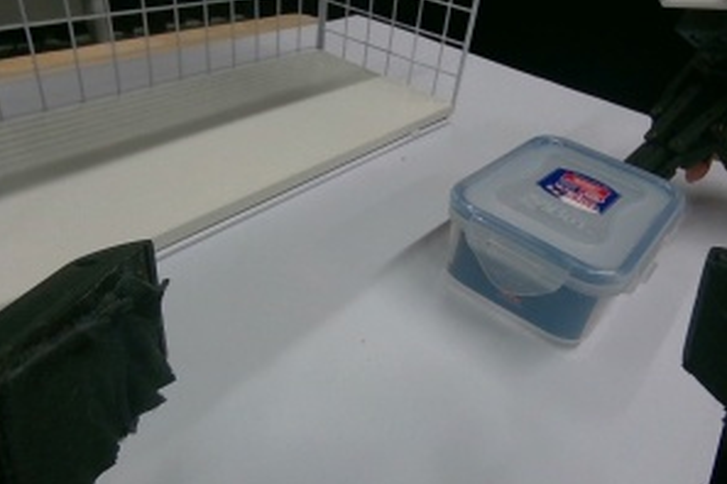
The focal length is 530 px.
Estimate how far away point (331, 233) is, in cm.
30.0
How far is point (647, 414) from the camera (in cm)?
22.5
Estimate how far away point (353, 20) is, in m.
0.629
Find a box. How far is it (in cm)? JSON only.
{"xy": [564, 216], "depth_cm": 25.4}
